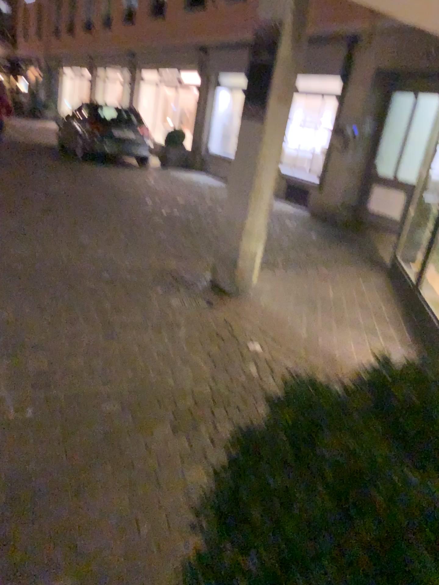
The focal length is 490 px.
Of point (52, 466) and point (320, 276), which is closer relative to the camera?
point (52, 466)

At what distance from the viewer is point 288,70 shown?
3.48 metres

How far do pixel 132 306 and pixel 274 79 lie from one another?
192 centimetres

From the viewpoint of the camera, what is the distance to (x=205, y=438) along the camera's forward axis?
2146mm

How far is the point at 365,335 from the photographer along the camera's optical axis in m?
3.54

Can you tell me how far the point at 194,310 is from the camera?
11.6ft

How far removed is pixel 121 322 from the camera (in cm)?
316

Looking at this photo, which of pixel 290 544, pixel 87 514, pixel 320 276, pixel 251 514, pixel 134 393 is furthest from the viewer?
pixel 320 276

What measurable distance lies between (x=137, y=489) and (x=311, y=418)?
117 cm

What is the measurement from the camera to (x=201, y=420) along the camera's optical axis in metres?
2.28

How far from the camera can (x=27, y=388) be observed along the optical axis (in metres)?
2.33

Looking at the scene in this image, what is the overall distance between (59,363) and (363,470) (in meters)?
2.21

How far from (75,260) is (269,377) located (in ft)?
7.47

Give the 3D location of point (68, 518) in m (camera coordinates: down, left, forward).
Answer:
(0.78, 0.50, 1.64)

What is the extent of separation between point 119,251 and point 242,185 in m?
1.53

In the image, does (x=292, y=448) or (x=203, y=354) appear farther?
(x=203, y=354)

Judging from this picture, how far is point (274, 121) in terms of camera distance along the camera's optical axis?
11.7 ft

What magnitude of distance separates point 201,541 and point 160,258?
3467mm

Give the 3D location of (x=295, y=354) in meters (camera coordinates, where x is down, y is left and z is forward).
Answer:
(0.43, -0.48, 3.08)

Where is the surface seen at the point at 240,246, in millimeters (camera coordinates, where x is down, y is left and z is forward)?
(-313, -170, 3879)

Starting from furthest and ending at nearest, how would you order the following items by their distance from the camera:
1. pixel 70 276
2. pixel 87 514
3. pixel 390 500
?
pixel 70 276 > pixel 87 514 > pixel 390 500

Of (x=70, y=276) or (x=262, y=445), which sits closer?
(x=262, y=445)

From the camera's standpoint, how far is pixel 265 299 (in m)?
3.98
